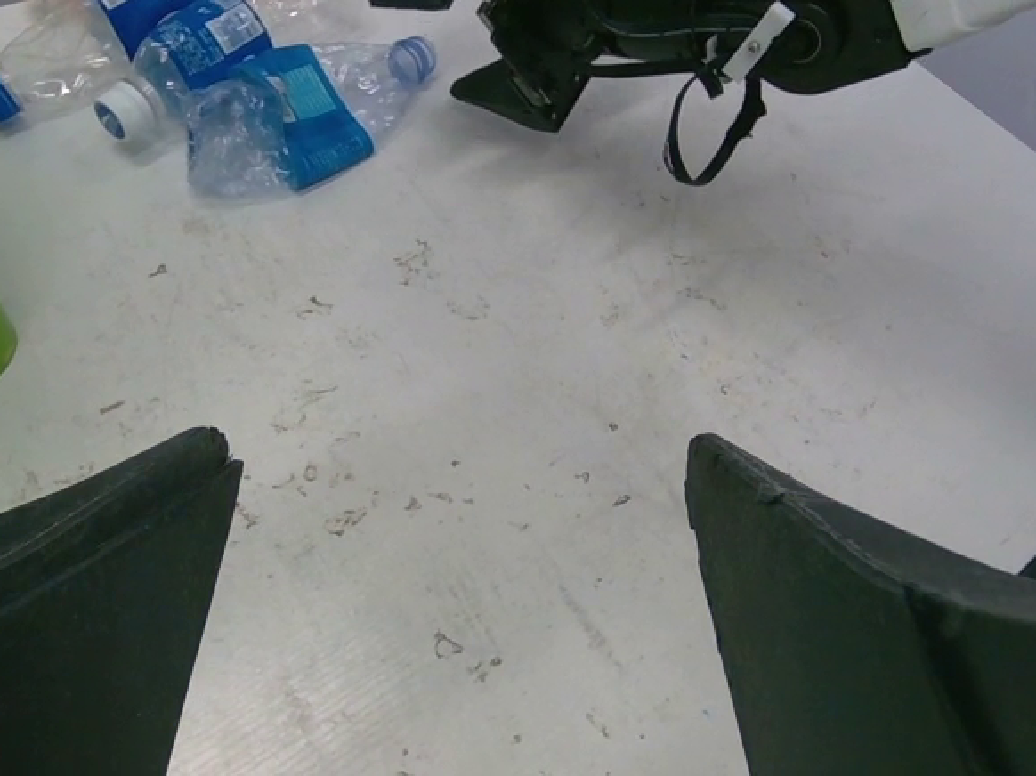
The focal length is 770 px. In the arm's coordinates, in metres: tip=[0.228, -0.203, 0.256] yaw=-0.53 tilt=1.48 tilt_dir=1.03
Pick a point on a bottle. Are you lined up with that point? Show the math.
Bottle: pixel (289, 121)
Going straight down, the gripper lands at: (393, 691)
Gap right in the image ≈ -0.092 m
Gap up in the image ≈ 0.332 m
Image right, in the arm's axes = (cos(yaw), sin(yaw)) = (cos(-0.53), sin(-0.53)) = (0.863, -0.506)
Image up, in the arm's axes = (-sin(yaw), cos(yaw)) = (0.506, 0.863)
Move = gap right × image right + gap up × image up = -0.092 × (0.863, -0.506) + 0.332 × (0.506, 0.863) = (0.089, 0.333) m
Target = tip + move = (0.228, -0.203) + (0.089, 0.333) = (0.317, 0.130) m
Length of the move = √(0.089² + 0.333²) = 0.345 m
Lined up (within 0.02 m)? 0.345 ≥ 0.02, so no
